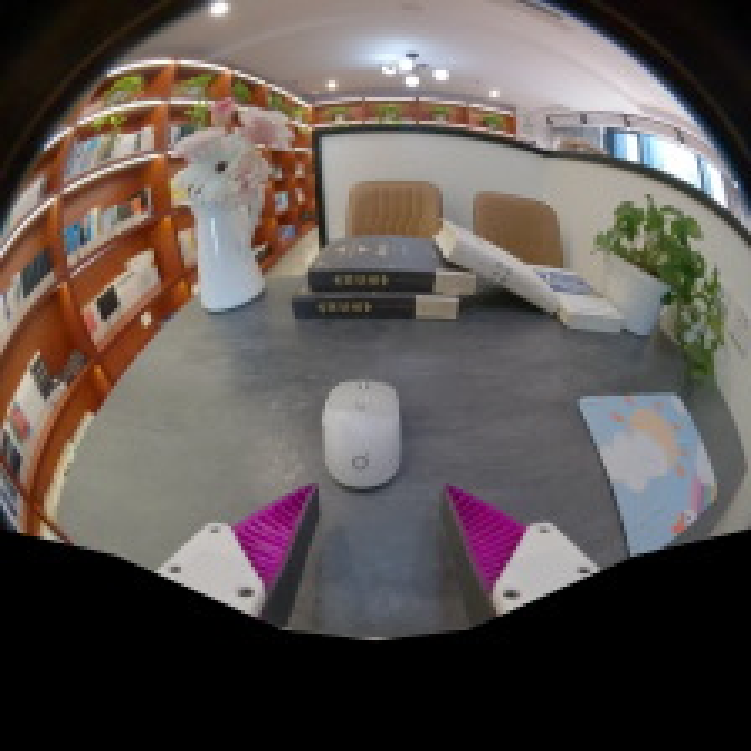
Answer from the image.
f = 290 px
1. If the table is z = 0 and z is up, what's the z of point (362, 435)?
1.4 inches
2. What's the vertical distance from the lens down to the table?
8.2 inches
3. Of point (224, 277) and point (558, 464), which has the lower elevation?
point (558, 464)
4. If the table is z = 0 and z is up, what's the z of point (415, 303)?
0.9 inches
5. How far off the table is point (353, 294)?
1.3 inches
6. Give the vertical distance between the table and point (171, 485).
0.0 inches
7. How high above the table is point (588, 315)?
1.0 inches
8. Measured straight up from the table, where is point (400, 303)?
0.9 inches
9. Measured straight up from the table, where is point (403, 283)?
1.8 inches
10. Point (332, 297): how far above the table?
1.2 inches
